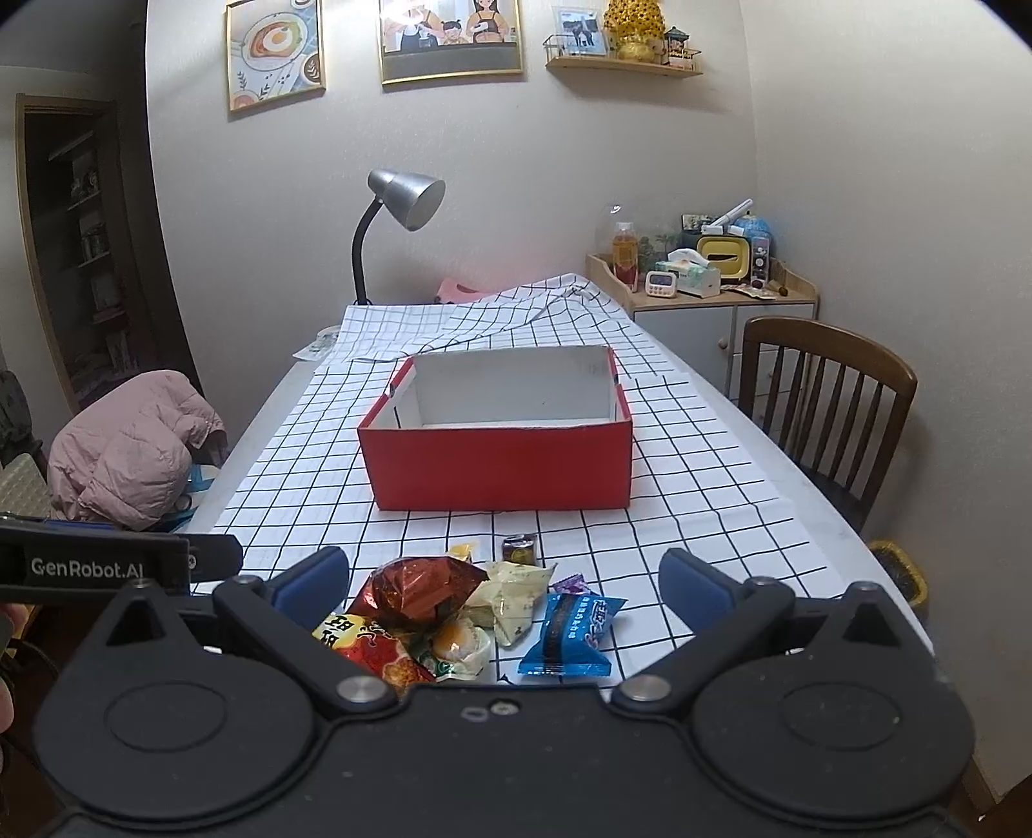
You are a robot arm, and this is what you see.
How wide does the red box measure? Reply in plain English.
I'd say 27.9 centimetres.

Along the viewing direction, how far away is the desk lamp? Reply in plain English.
It's 94.9 centimetres away.

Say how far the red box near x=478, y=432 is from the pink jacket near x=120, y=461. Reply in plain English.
I'd say 99.8 centimetres.

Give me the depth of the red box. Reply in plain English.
Estimated at 47.0 centimetres.

